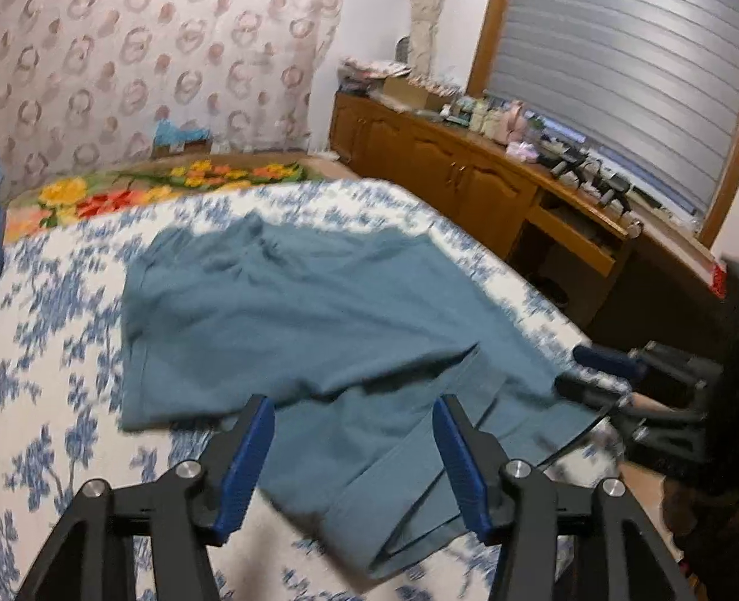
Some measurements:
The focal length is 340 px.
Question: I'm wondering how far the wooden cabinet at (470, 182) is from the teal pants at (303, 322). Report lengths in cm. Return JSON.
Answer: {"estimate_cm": 135.2}

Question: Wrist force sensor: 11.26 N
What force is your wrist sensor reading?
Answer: My wrist force sensor is reading 11.26 N.

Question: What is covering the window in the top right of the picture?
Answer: A grey blind

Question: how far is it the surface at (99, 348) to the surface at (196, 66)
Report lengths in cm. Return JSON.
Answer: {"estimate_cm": 196.0}

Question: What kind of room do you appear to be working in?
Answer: A bedroom

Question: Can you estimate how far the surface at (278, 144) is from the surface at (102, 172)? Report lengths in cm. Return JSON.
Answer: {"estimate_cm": 119.4}

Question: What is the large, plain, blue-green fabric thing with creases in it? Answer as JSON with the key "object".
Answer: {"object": "piece of clothing"}

